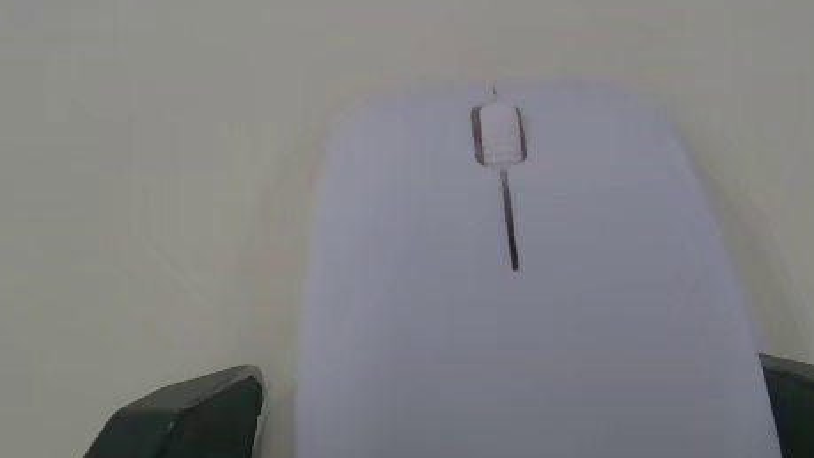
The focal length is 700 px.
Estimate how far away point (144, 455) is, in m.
0.070
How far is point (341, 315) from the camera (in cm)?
8.8
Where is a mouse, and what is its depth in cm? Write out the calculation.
Pixel: (538, 430)
Edge pixels: (297, 417), (772, 417)
Size in pixels = 772 − 297 = 475 px
Actual size ≈ 5.5 cm
Depth = focal length × actual size / size in pixels = 700 × 5.5 / 475 = 8.1 cm
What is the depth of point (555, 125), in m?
0.108
